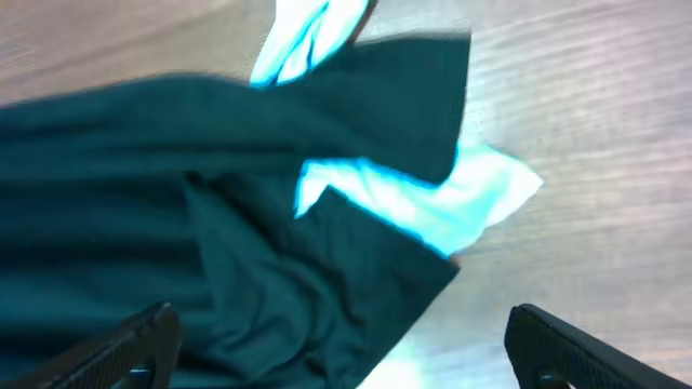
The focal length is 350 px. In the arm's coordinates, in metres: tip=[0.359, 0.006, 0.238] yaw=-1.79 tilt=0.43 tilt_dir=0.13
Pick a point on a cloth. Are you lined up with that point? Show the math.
Cloth: pixel (443, 214)
Going straight down, the gripper lands at: (384, 223)
Gap right in the image ≈ 0.055 m
Gap up in the image ≈ 0.009 m
Image right, in the arm's axes = (cos(yaw), sin(yaw)) = (cos(-1.79), sin(-1.79)) = (-0.217, -0.976)
Image up, in the arm's axes = (-sin(yaw), cos(yaw)) = (0.976, -0.217)
Move = gap right × image right + gap up × image up = 0.055 × (-0.217, -0.976) + 0.009 × (0.976, -0.217) = (-0.003, -0.056) m
New position = tip + move = (0.359, 0.006) + (-0.003, -0.056) = (0.356, -0.050) m
Length of the move = √((-0.003)² + (-0.056)²) = 0.056 m
Lined up (within 0.02 m)? 0.056 ≥ 0.02, so no
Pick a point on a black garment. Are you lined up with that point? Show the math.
Black garment: pixel (149, 163)
Going straight down, the gripper lands at: (384, 223)
Gap right in the image ≈ -0.253 m
Gap up in the image ≈ 0.058 m
Image right, in the arm's axes = (cos(yaw), sin(yaw)) = (cos(-1.79), sin(-1.79)) = (-0.217, -0.976)
Image up, in the arm's axes = (-sin(yaw), cos(yaw)) = (0.976, -0.217)
Move = gap right × image right + gap up × image up = -0.253 × (-0.217, -0.976) + 0.058 × (0.976, -0.217) = (0.112, 0.234) m
New position = tip + move = (0.359, 0.006) + (0.112, 0.234) = (0.471, 0.240) m
Length of the move = √(0.112² + 0.234²) = 0.259 m
Lined up (within 0.02 m)? 0.259 ≥ 0.02, so no
